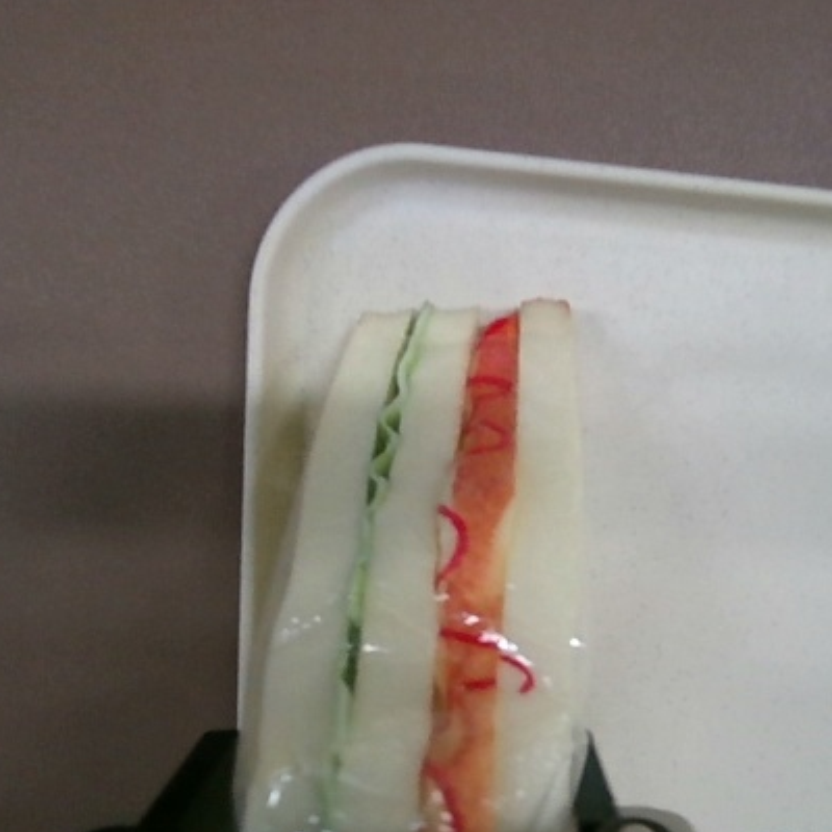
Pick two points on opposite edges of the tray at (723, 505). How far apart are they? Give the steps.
Physical size ≈ 15.3 cm
Opposite edges: (688, 817), (760, 187)
Size in the image = √((760 - 688)² + (817 - 187)²) = 634 px
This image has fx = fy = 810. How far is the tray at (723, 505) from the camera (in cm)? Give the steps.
Distance from the camera = focal length · physical size / size in the image = 810 · 15.3 / 634 = 19.5 cm
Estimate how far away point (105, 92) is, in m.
0.173
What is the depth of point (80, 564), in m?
0.191
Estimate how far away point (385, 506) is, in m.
0.136
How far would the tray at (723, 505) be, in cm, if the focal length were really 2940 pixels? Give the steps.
Distance from the camera = focal length · physical size / size in the image = 2940 · 15.3 / 634 = 70.9 cm
